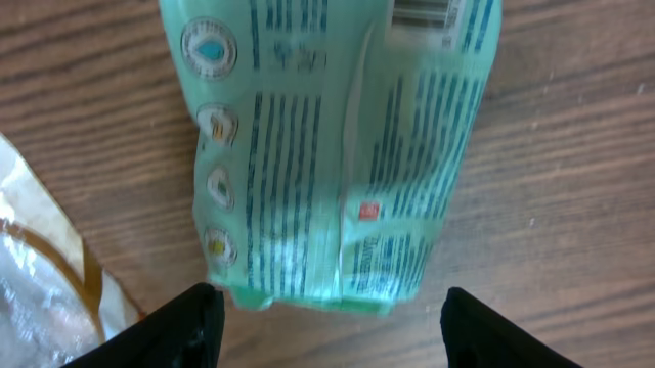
* **hand move to the teal packet located at (333,85):** right: 0.2 centimetres, up: 5.9 centimetres, forward: 1.0 centimetres
